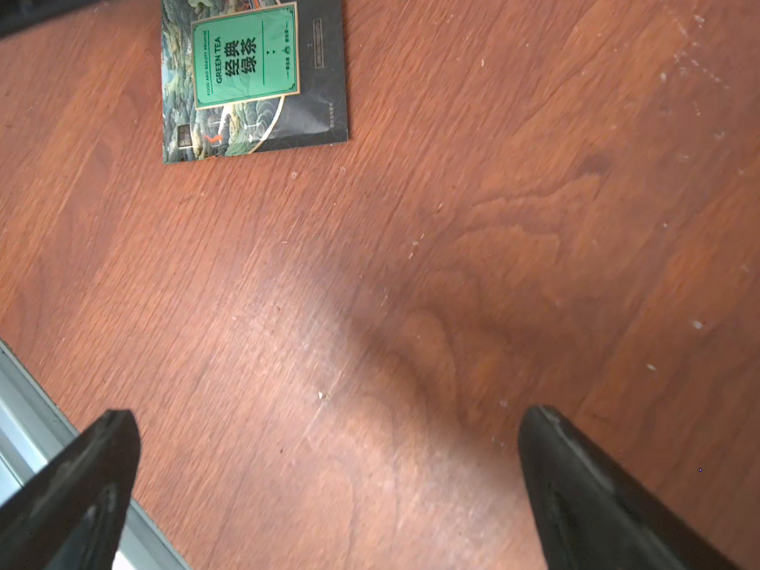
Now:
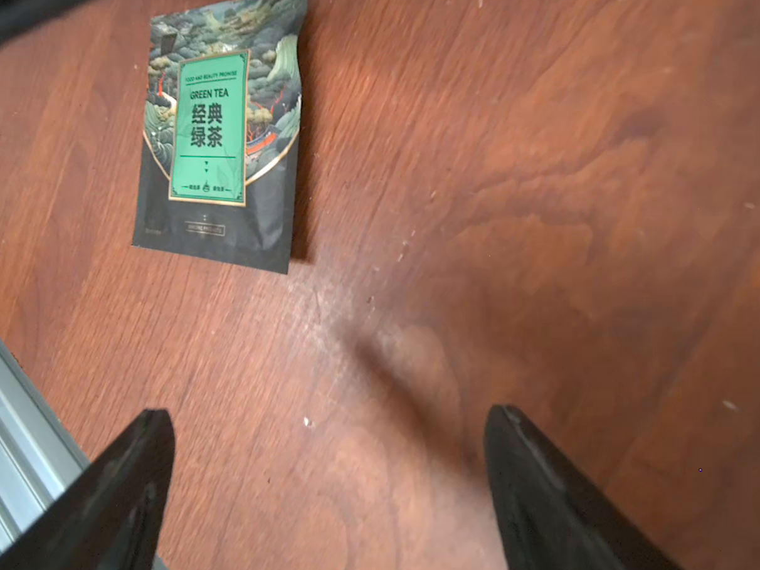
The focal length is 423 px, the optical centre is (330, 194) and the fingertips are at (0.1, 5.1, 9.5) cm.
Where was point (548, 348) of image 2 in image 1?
[525, 328]
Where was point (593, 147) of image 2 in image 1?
[562, 177]
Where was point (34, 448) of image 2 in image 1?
[23, 436]
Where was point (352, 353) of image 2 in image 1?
[366, 334]
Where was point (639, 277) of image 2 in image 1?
[592, 274]
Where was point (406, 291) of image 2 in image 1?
[414, 283]
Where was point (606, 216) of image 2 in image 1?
[570, 229]
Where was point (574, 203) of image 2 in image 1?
[547, 218]
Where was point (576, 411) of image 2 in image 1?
[545, 376]
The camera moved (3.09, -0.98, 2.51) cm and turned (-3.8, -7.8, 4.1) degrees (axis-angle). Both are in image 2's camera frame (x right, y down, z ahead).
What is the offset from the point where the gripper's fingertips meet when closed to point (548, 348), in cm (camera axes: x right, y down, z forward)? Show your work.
Same point in image 1: (525, 328)
Lens distortion: small
With the camera's turn undone = (525, 328) rotated by (3.8, 7.8, -4.1) degrees = (604, 290)
Parallax in y = 290 - 348 = -58 px
Pixels from centre = 290 - 194 = 96 px
Depth = (focal length * move down - pixels from centre * move ahead) / parallax = (423 * (-0.98) - 96 * 2.51) / (-58) = (-414.54 - 240.96) / (-58) = -655.5 / (-58) = 11.3 cm
Right of the camera ≈ 5.8 cm
Down from the camera ≈ 3.9 cm
From the fingertips = (right, down, depth) - fingertips = (5.8, 3.9, 11.3) - (0.1, 5.1, 9.5) = (5.7, -1.2, 1.8) cm
Would the fingertips close on that exact spot? no
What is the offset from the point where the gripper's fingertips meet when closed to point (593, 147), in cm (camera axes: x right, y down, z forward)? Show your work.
Same point in image 1: (562, 177)
Lens distortion: small
With the camera's turn undone = (562, 177) rotated by (3.8, 7.8, -4.1) degrees = (642, 125)
Parallax in x = 642 - 593 = 49 px
Pixels from centre = 642 - 330 = 312 px
Depth = (focal length * move right - pixels from centre * move ahead) / parallax = (423 * 3.09 - 312 * 2.51) / 49 = (1307.07 - 783.12) / 49 = 523.95 / 49 = 10.7 cm
Right of the camera = (x - centre x) * depth / focal length = (593 - 330) * 10.7 / 423 = 6.7 cm
Down from the camera = (y - centre y) * depth / focal length = (147 - 194) * 10.7 / 423 = -1.2 cm
From the fingertips = (right, down, depth) - fingertips = (6.7, -1.2, 10.7) - (0.1, 5.1, 9.5) = (6.6, -6.3, 1.2) cm
Would the fingertips close on that exact spot? no
